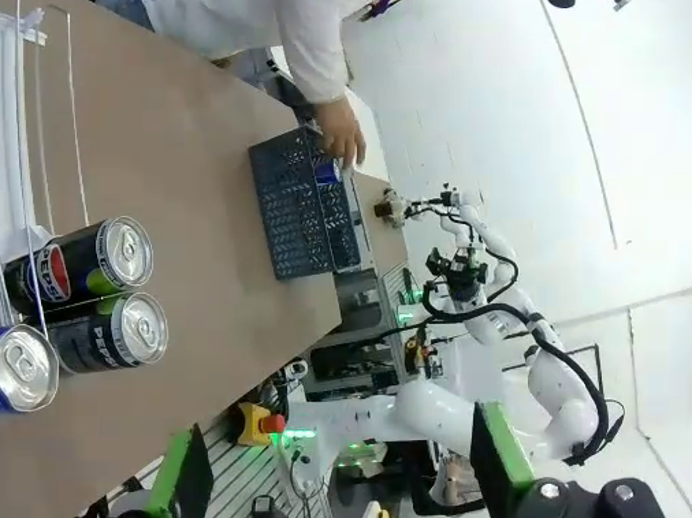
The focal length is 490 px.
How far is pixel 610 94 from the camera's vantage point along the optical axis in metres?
3.839

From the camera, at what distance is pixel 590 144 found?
3.980m

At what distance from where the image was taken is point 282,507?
103.2 centimetres

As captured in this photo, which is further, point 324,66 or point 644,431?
point 644,431

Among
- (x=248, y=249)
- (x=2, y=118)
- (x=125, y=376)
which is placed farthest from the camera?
(x=248, y=249)

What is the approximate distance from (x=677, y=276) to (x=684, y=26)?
7.664ft

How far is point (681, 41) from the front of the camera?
349.6 centimetres

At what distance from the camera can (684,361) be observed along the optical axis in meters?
3.890

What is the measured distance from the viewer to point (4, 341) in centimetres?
23.2

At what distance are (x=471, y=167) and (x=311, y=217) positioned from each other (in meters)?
3.701

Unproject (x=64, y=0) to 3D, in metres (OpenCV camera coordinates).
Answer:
(-0.351, -0.335, 0.499)

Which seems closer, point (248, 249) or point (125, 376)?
point (125, 376)

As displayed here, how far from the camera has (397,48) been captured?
172.70 inches

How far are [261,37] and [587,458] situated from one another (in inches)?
40.78

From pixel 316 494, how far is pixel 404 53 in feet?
13.555

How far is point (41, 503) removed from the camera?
1.137 feet

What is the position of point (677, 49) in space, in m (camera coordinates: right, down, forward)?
(3.028, -1.946, 3.528)
